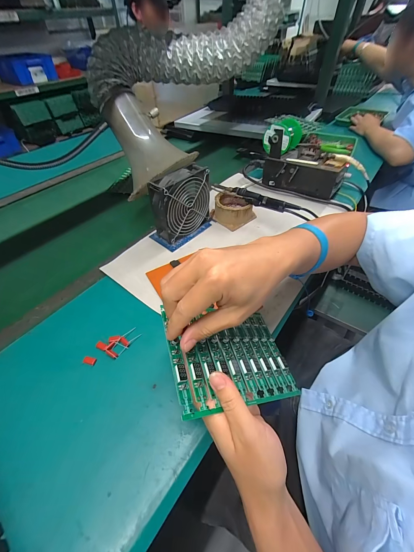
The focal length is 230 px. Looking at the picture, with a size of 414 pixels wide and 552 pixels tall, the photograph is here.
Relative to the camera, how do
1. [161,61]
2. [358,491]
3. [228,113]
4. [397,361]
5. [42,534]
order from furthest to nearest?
[228,113] > [161,61] > [397,361] > [358,491] > [42,534]

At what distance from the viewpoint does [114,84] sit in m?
0.43

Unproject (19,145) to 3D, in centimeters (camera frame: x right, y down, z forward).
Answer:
(-132.7, -91.8, 166.5)

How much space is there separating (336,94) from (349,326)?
1.23 metres

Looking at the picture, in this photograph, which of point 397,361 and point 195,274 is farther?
point 397,361

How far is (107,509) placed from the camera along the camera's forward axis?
220mm

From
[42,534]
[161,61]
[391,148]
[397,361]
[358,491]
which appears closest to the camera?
[42,534]

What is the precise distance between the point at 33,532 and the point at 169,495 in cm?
12.7

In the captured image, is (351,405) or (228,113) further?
(228,113)

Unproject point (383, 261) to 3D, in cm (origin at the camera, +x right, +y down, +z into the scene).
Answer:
(23.0, -1.8, 30.8)

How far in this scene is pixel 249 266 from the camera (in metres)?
0.22

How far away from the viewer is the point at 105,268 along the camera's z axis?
1.409ft

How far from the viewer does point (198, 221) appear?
50.6cm

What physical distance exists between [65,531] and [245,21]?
2.569 feet

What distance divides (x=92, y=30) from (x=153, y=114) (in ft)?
7.88

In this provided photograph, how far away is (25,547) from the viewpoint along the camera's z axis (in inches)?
8.08

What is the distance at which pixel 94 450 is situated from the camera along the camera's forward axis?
252 millimetres

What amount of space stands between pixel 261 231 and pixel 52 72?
2.18 meters

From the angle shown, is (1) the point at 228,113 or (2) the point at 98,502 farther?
(1) the point at 228,113

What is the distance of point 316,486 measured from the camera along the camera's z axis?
31.6cm

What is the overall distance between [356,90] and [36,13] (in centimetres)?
206.6

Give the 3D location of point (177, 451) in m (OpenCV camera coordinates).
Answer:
(-0.032, 0.192, 0.252)

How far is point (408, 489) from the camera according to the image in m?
0.19
